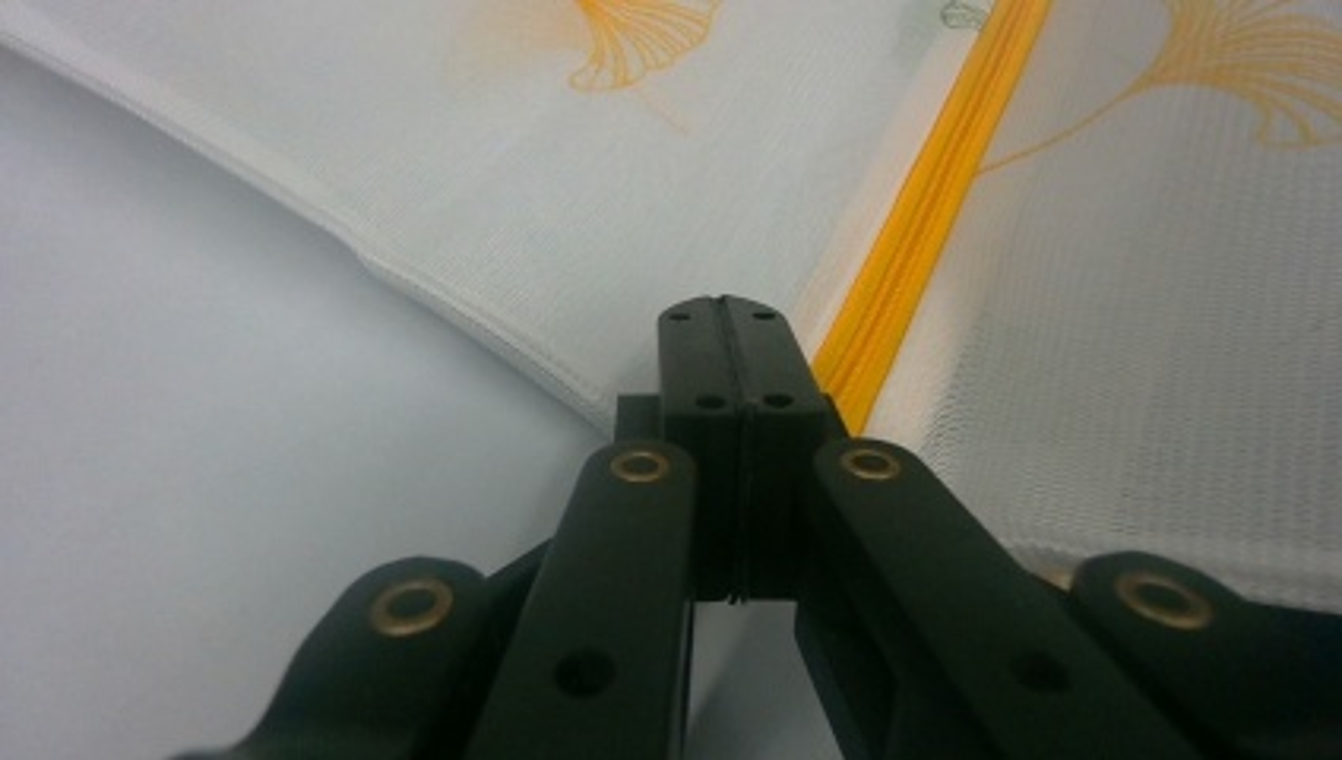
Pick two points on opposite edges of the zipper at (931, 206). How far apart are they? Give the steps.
True size ~ 1.1 cm
Edges: (900, 192), (955, 217)
Apparent size = sqrt((955 - 900)**2 + (217 - 192)**2) = 60 px
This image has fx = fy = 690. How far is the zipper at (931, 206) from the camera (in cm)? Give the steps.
Distance = focal length * true size / apparent size = 690 * 1.1 / 60 = 12.7 cm
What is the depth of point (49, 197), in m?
0.125
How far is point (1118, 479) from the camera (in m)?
0.101
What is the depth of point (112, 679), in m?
0.089
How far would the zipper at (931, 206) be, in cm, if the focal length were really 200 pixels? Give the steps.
Distance = focal length * true size / apparent size = 200 * 1.1 / 60 = 3.7 cm
